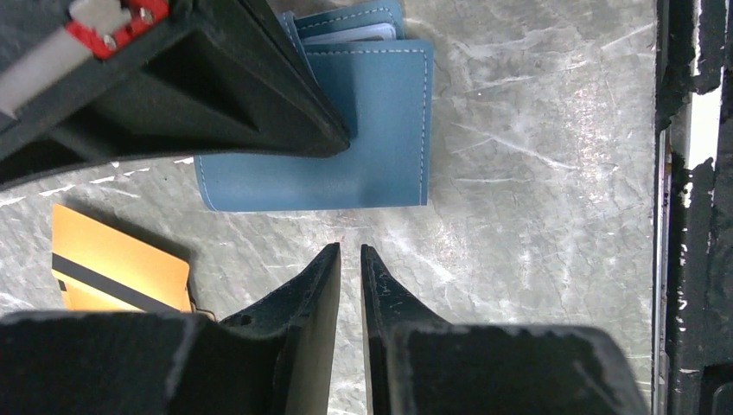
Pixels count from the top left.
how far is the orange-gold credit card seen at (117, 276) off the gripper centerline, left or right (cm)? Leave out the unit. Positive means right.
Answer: -14.0
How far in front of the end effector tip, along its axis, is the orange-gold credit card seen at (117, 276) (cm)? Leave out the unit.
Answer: 2.5
